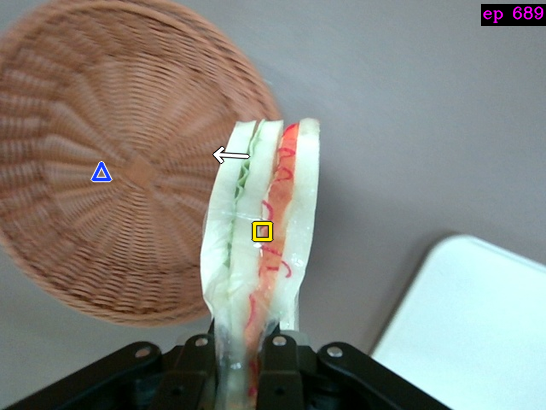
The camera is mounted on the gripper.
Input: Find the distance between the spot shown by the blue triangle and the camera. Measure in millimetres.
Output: 334
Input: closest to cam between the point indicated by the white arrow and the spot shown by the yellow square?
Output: spot shown by the yellow square
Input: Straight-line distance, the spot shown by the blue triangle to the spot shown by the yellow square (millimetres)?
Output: 258
